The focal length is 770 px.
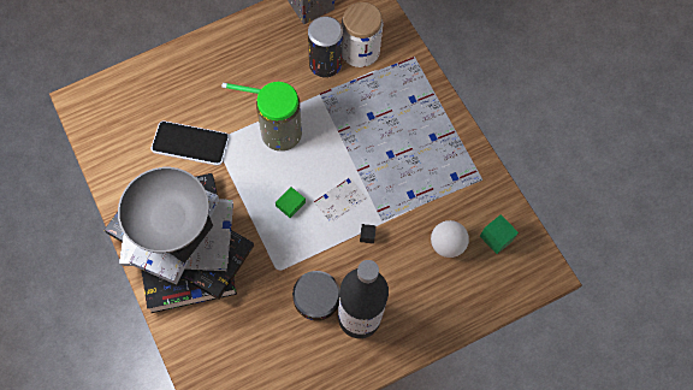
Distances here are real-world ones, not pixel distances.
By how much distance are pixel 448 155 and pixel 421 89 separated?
0.152m

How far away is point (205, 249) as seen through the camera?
1.338 meters

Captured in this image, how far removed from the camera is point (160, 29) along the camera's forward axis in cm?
269.0

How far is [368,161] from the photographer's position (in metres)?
1.486

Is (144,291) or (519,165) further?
(519,165)

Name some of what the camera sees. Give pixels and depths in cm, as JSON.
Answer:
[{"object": "can", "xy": [325, 46], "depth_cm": 144.5}, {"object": "jar", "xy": [361, 34], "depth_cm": 145.9}, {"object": "bottle", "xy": [362, 300], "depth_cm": 116.0}]

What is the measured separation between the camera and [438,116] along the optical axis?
152.7 centimetres

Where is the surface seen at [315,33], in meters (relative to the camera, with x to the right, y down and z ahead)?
(-0.058, -0.304, 1.450)

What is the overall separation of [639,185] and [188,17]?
1.618 m

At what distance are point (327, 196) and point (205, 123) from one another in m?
0.290

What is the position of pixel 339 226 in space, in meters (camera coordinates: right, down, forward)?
(-0.013, 0.060, 1.435)

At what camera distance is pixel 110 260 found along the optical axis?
7.764 ft

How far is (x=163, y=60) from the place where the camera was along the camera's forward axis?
1.562 meters

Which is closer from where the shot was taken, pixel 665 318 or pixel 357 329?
pixel 357 329

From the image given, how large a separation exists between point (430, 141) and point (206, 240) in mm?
477

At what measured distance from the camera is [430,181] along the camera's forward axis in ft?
4.837

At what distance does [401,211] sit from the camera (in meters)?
1.450
